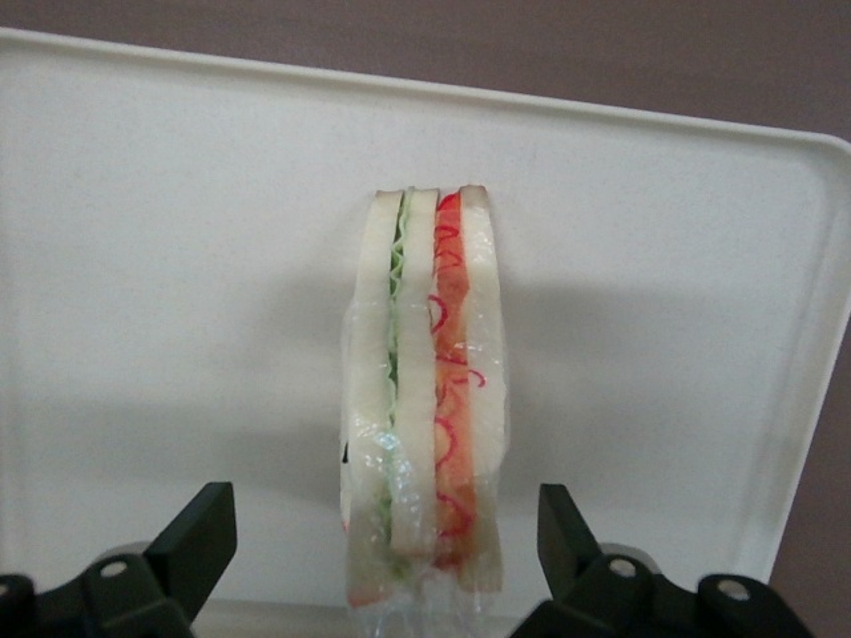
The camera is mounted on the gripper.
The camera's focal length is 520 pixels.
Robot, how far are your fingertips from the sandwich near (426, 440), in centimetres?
3.0
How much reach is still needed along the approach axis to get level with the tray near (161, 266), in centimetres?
6.2
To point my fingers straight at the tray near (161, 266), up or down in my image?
up
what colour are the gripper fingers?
Black
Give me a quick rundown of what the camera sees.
A sandwich in clear plastic wrap stands in a shallow white tray, with its layered fillings facing the camera. Two black gripper fingers come in from the bottom corners, open on either side of it. The tray rests on a brownish surface.
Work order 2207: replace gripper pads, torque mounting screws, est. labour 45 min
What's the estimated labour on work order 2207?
45 min
